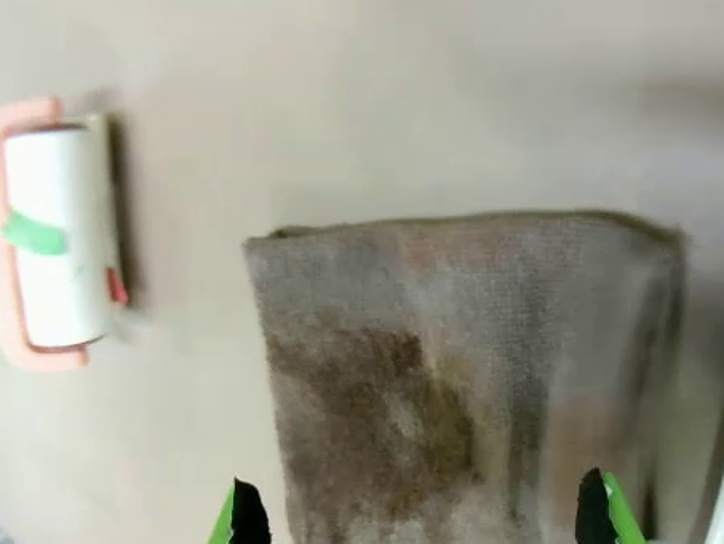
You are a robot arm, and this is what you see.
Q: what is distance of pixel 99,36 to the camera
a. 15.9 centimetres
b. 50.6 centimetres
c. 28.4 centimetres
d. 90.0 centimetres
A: c
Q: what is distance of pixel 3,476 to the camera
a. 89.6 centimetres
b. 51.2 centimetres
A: b
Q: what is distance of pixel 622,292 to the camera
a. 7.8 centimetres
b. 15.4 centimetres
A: b
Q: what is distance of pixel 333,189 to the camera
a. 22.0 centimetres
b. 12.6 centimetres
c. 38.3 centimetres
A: a
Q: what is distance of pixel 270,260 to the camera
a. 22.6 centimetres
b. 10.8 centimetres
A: a
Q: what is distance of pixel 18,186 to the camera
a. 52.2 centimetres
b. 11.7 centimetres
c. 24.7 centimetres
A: c
